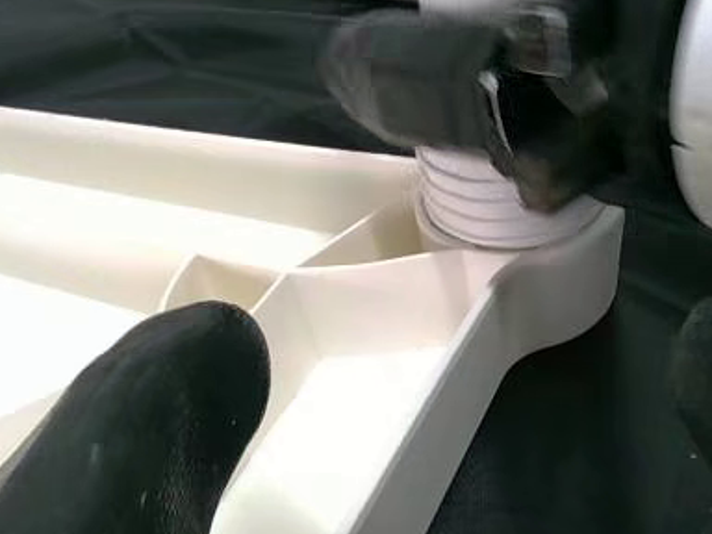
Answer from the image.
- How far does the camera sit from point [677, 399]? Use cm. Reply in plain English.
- The range from the camera to point [677, 399] is 9.9cm.
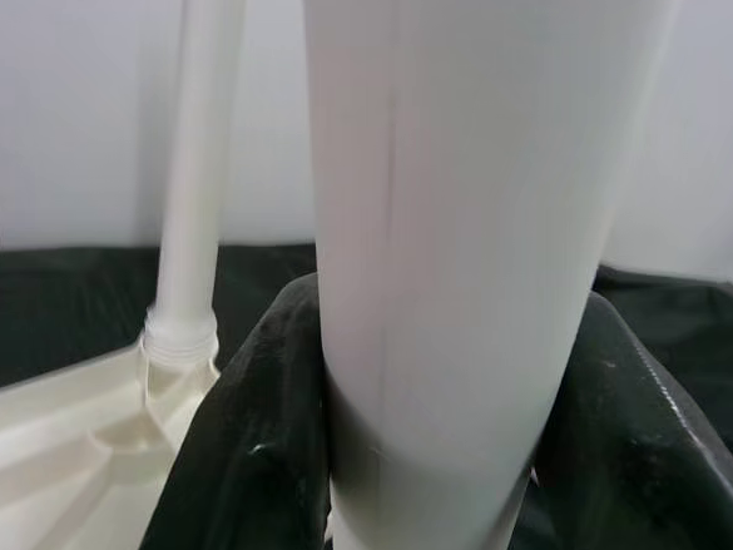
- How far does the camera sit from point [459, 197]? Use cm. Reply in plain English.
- The range from the camera to point [459, 197] is 5.1cm.
